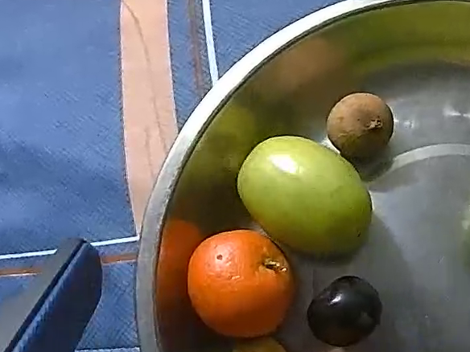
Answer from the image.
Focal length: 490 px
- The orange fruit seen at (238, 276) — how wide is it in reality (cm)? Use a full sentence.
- To grasp the orange fruit seen at (238, 276), the gripper must open about 3.7 cm.
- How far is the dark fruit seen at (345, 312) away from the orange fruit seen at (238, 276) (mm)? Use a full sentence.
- Between the dark fruit seen at (345, 312) and the orange fruit seen at (238, 276), the distance is 39 mm.
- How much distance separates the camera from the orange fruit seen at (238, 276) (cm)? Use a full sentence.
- The depth of the orange fruit seen at (238, 276) is 15.8 cm.
